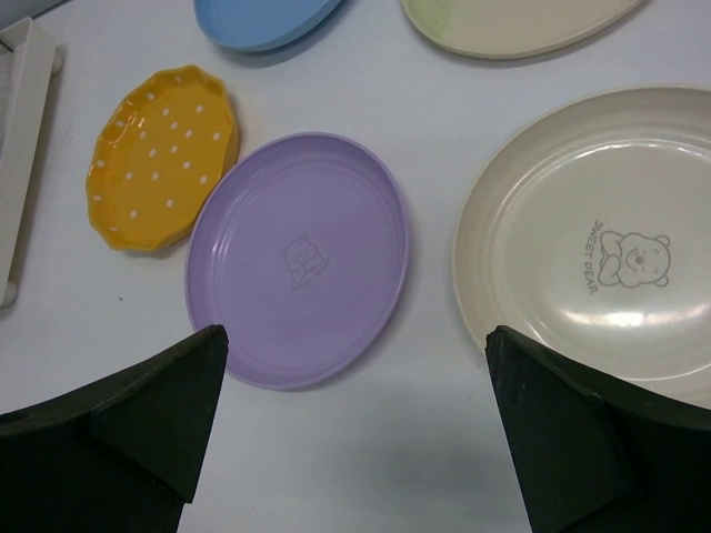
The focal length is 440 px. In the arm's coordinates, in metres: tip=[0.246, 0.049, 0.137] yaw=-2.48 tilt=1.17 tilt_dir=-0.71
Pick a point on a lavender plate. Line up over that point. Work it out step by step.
Lavender plate: pixel (301, 261)
Where the gripper would land: (460, 362)
Gap right in the picture: about -0.119 m
Gap up in the picture: about 0.082 m
Picture right, in the arm's axes = (cos(yaw), sin(yaw)) = (cos(-2.48), sin(-2.48)) = (-0.789, -0.614)
Picture up, in the arm's axes = (-sin(yaw), cos(yaw)) = (0.614, -0.789)
Move = gap right * picture right + gap up * picture up = -0.119 * (-0.789, -0.614) + 0.082 * (0.614, -0.789) = (0.144, 0.008) m
Target = tip + move = (0.246, 0.049) + (0.144, 0.008) = (0.390, 0.057) m
Length of the move = sqrt(0.144^2 + 0.008^2) = 0.144 m
Lined up to begin with (within 0.02 m)? 0.144 >= 0.02, so no
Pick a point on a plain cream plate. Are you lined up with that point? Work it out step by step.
Plain cream plate: pixel (622, 245)
Where the gripper would land: (460, 362)
Gap right in the picture: about 0.101 m
Gap up in the picture: about 0.062 m
Picture right, in the arm's axes = (cos(yaw), sin(yaw)) = (cos(-2.48), sin(-2.48)) = (-0.789, -0.614)
Picture up, in the arm's axes = (-sin(yaw), cos(yaw)) = (0.614, -0.789)
Move = gap right * picture right + gap up * picture up = 0.101 * (-0.789, -0.614) + 0.062 * (0.614, -0.789) = (-0.042, -0.111) m
Target = tip + move = (0.246, 0.049) + (-0.042, -0.111) = (0.204, -0.062) m
Length of the move = sqrt((-0.042)^2 + (-0.111)^2) = 0.119 m
Lined up (within 0.02 m)? 0.119 >= 0.02, so no
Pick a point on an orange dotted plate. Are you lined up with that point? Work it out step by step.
Orange dotted plate: pixel (161, 156)
Where the gripper would land: (460, 362)
Gap right in the picture: about -0.286 m
Gap up in the picture: about 0.217 m
Picture right, in the arm's axes = (cos(yaw), sin(yaw)) = (cos(-2.48), sin(-2.48)) = (-0.789, -0.614)
Picture up, in the arm's axes = (-sin(yaw), cos(yaw)) = (0.614, -0.789)
Move = gap right * picture right + gap up * picture up = -0.286 * (-0.789, -0.614) + 0.217 * (0.614, -0.789) = (0.359, 0.004) m
Target = tip + move = (0.246, 0.049) + (0.359, 0.004) = (0.605, 0.053) m
Length of the move = sqrt(0.359^2 + 0.004^2) = 0.359 m
Lined up (within 0.02 m)? 0.359 >= 0.02, so no
